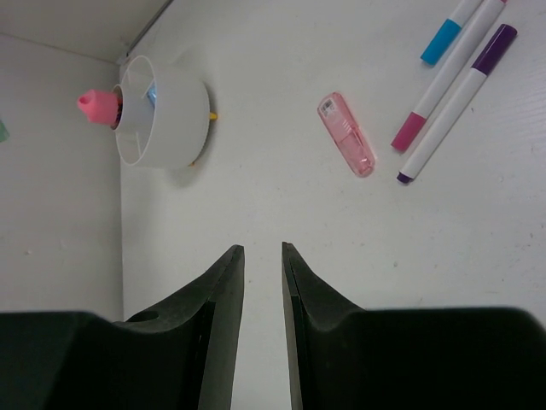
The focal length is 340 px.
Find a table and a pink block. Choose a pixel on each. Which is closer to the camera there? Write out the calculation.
Table: at (262, 249), depth ≈ 40.4 cm
Pink block: at (345, 136), depth ≈ 30.6 cm
Depths: 30.6 < 40.4
Closer to the camera: pink block
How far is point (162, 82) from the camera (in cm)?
41.2
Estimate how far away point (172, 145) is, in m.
0.443
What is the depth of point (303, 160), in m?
0.358
